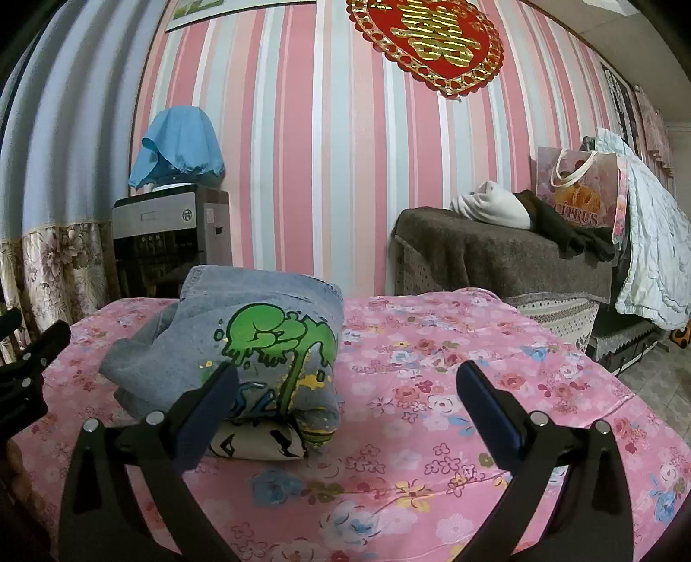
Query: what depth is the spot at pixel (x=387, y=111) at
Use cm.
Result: approximately 88.2 centimeters
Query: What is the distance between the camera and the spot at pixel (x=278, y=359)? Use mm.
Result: approximately 199 millimeters
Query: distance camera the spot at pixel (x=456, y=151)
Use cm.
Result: approximately 94.5 centimeters
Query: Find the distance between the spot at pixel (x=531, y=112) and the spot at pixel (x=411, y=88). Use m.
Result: approximately 0.693 meters
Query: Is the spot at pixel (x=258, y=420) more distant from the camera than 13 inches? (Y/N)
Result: N
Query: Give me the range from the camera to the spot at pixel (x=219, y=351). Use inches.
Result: approximately 7.8 inches
